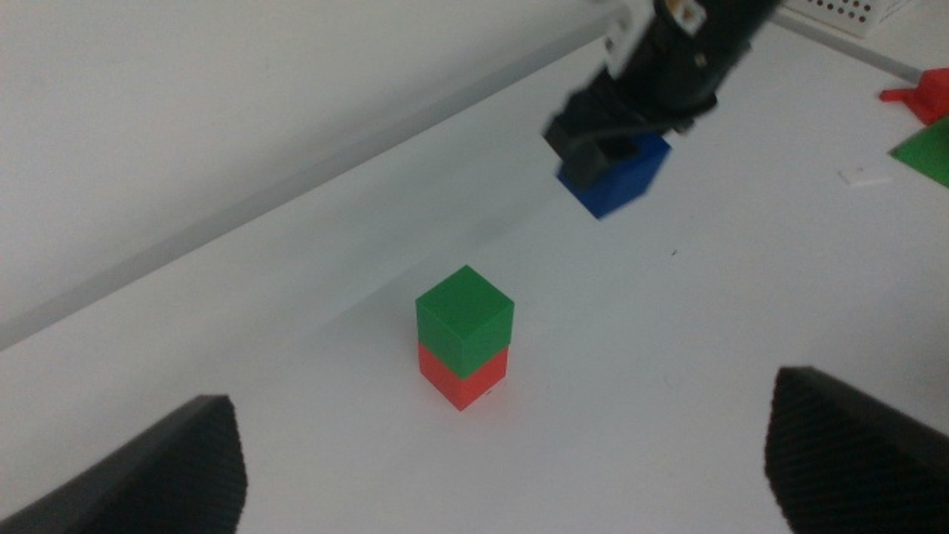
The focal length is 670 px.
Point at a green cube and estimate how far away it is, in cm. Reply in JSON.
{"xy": [467, 313], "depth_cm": 44.8}
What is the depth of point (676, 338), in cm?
55.8
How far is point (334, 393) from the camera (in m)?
0.518
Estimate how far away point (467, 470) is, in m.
0.480
